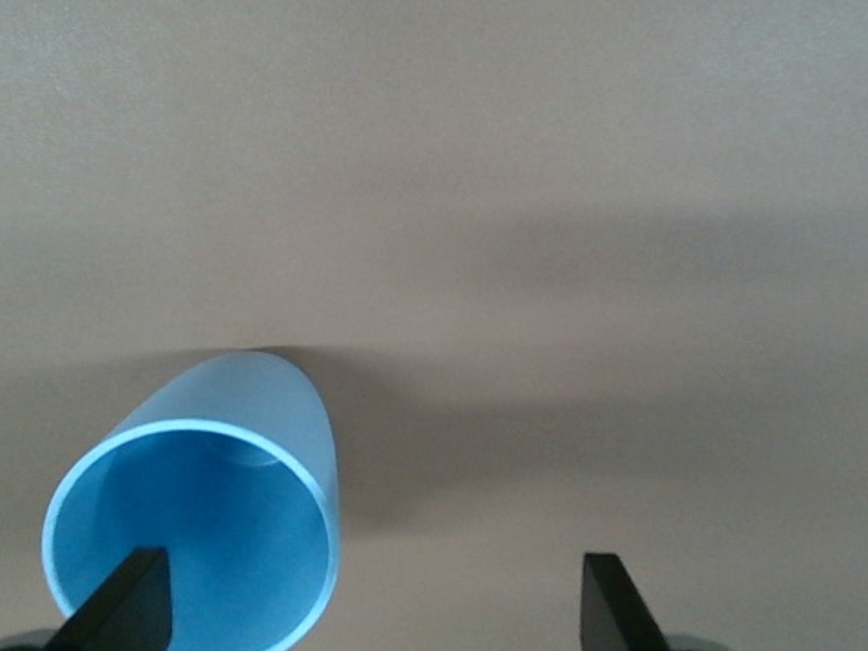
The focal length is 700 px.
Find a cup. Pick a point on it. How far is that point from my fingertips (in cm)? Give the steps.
Where the fingertips would meet: pixel (382, 568), depth ≈ 16.4 cm
Cup: pixel (216, 472), depth ≈ 28.3 cm
Forward = object depth − fingertip depth = 28.3 − 16.4 = 11.9 cm
Right of the fingertips ≈ -7.5 cm
Down from the fingertips ≈ 0.5 cm
Distance = √(forward² + right² + down²) = √(11.9² + (-7.5)² + 0.5²) = 14.1 cm
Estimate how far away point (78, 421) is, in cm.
28.3
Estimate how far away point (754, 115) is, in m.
0.271
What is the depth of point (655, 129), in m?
0.269
